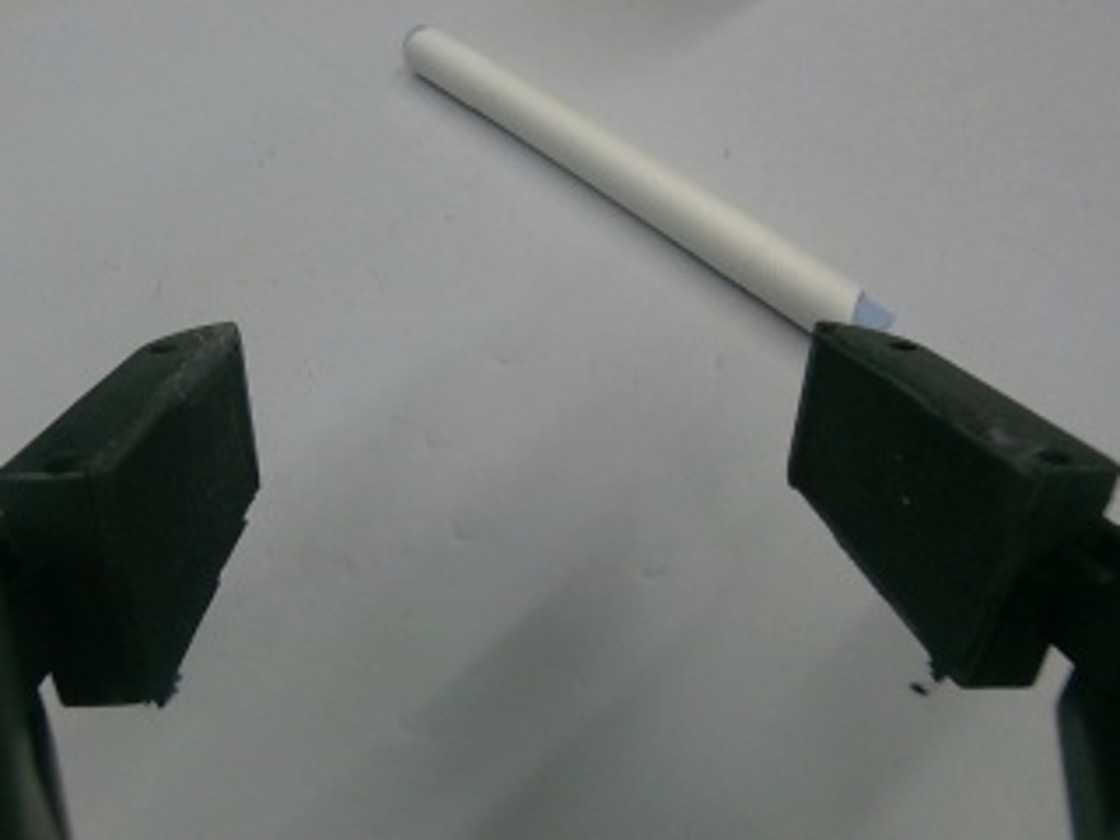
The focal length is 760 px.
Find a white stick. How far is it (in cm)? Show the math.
Pixel: (782, 274)
Endpoints: (629, 209), (660, 162)
Apparent size = √((660 - 629)² + (209 - 162)²) = 56 px
Actual size ≈ 1.2 cm
Distance from the camera = focal length × actual size / apparent size = 760 × 1.2 / 56 = 16.3 cm
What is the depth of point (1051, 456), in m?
0.07
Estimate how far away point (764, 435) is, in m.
0.15
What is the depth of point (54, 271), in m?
0.20
